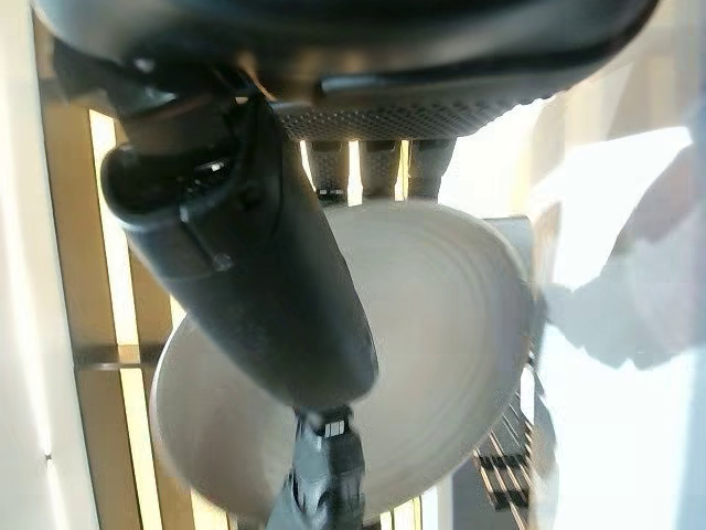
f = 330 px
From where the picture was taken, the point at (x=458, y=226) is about 13.0 centimetres away.
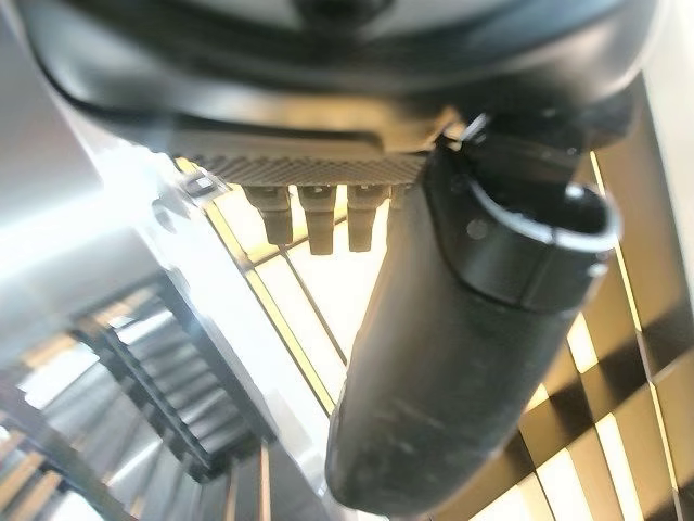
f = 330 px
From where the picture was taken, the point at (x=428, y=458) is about 6.9 centimetres away.
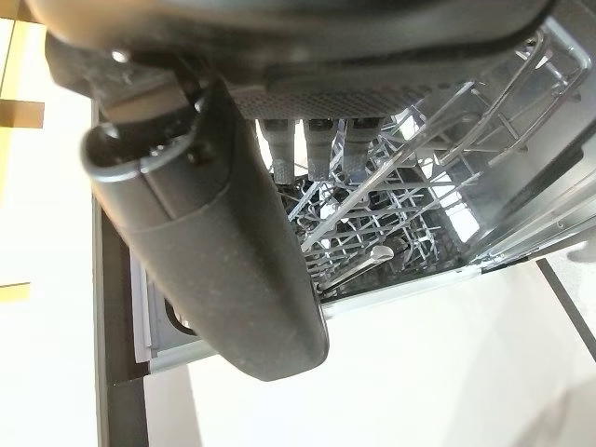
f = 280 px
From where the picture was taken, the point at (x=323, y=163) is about 14.6 centimetres away.
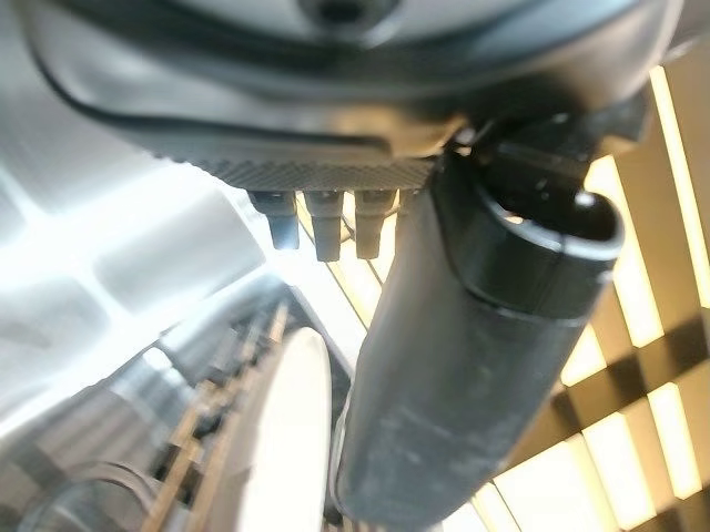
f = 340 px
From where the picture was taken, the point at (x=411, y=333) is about 6.2 centimetres away.
